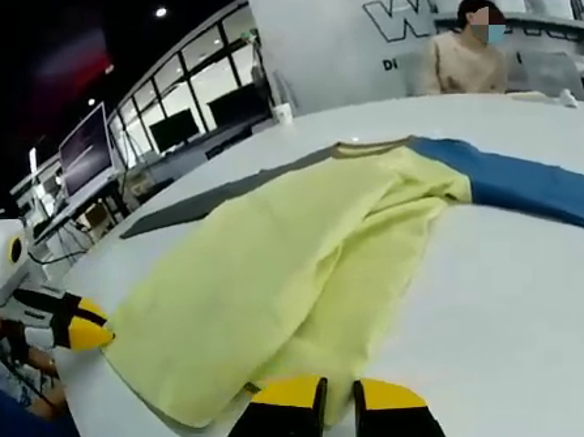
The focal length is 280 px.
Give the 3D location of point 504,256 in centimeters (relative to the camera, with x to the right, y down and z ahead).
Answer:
(16.3, 2.5, 16.6)

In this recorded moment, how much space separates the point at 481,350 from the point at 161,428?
212 mm

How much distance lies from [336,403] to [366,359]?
33 mm

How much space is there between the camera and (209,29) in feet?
10.578

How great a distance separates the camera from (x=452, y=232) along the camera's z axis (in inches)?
8.55

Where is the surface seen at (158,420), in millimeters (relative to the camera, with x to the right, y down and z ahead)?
(-101, 137, 140)

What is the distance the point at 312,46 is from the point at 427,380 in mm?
2905

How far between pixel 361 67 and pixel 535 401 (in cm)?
282.3

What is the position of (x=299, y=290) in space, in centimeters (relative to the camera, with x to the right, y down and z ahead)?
(0.5, 4.7, 17.8)

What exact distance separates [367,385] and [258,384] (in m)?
0.076

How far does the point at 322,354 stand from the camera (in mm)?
141

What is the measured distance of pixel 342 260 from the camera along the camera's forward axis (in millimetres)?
199

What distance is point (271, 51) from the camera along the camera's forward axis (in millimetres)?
2493

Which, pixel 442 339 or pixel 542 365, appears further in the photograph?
pixel 442 339

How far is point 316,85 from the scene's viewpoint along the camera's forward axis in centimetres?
256.3

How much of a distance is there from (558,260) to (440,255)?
0.335 ft

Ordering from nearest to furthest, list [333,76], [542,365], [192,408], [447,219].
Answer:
[542,365] → [192,408] → [447,219] → [333,76]

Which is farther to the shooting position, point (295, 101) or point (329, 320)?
point (295, 101)

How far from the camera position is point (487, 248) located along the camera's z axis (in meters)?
0.181

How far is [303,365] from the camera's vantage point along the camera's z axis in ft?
0.454

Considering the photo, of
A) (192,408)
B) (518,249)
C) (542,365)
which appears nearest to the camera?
(542,365)

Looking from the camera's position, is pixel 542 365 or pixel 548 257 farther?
pixel 548 257

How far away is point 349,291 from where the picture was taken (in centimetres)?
17.5
